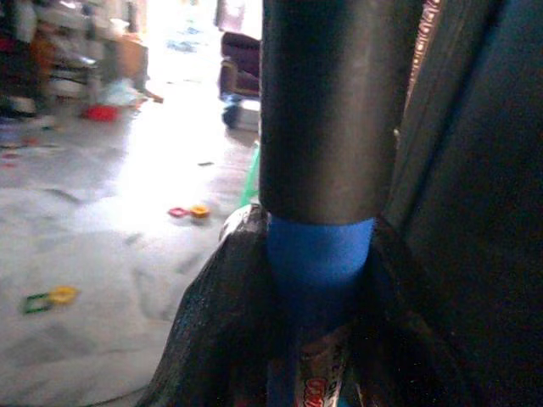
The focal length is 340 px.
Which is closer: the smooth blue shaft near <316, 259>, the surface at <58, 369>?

The smooth blue shaft near <316, 259>

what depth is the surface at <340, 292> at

Roughly 6.5 centimetres

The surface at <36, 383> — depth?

Roughly 85.0 centimetres

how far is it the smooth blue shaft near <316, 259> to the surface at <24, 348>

Roughly 114.9 centimetres

